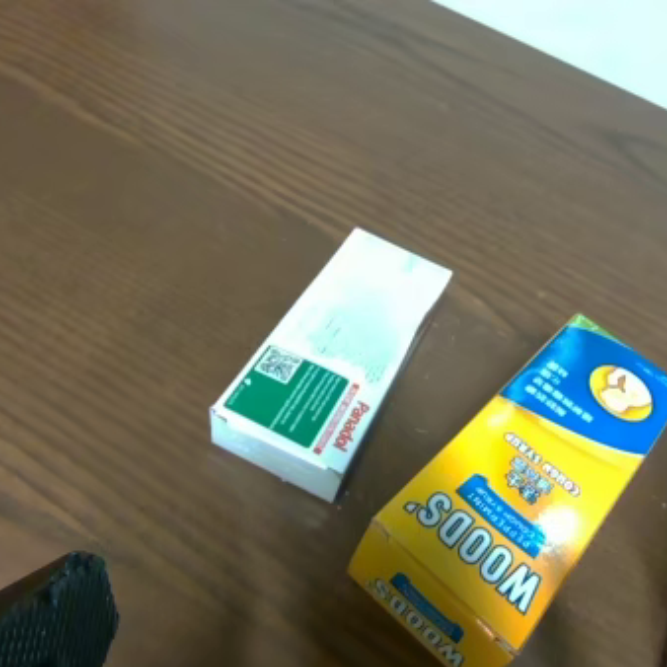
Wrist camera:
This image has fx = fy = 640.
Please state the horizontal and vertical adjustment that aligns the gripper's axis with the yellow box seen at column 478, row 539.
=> 2.4 cm to the right, then 6.5 cm down
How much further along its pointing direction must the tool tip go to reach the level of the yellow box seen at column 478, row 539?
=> 8.2 cm
